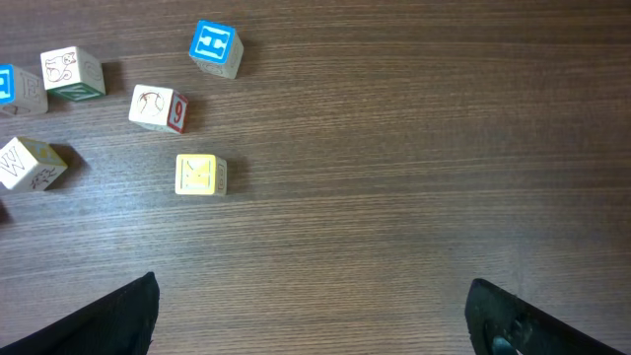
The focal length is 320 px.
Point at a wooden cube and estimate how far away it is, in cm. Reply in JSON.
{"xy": [71, 68], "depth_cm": 24.8}
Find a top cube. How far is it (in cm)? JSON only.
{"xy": [215, 52], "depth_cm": 24.7}
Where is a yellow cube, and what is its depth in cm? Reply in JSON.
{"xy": [202, 168], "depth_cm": 23.7}
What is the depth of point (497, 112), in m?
0.27
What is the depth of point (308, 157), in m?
0.27
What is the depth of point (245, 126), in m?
0.27
